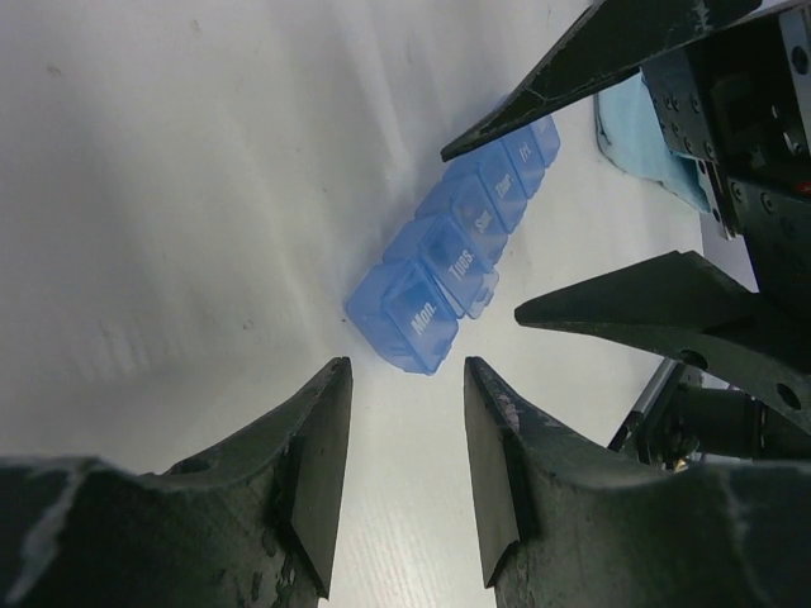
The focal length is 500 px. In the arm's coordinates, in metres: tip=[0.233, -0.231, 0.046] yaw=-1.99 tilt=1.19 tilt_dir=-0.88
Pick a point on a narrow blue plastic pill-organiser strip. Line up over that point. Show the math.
Narrow blue plastic pill-organiser strip: pixel (435, 279)
Where the gripper would land: (322, 365)
Error right in the picture ≈ 0.033 m
Error up in the picture ≈ 0.032 m
Picture right, in the arm's axes = (cos(yaw), sin(yaw)) = (cos(-1.99), sin(-1.99)) = (-0.407, -0.913)
Picture up, in the arm's axes = (-sin(yaw), cos(yaw)) = (0.913, -0.407)
Move = error right × picture right + error up × picture up = 0.033 × (-0.407, -0.913) + 0.032 × (0.913, -0.407) = (0.016, -0.043) m
New position = tip + move = (0.233, -0.231) + (0.016, -0.043) = (0.249, -0.274) m
Distance to move = √(0.016² + (-0.043)²) = 0.046 m
Lined up already (within 0.02 m)? 0.046 ≥ 0.02, so no
